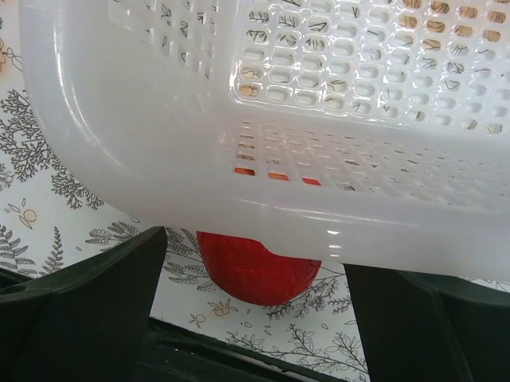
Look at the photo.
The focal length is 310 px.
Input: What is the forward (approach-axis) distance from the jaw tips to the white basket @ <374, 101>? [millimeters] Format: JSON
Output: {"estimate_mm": 72}
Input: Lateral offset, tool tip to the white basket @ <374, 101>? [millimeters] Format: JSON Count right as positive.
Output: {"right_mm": 68}
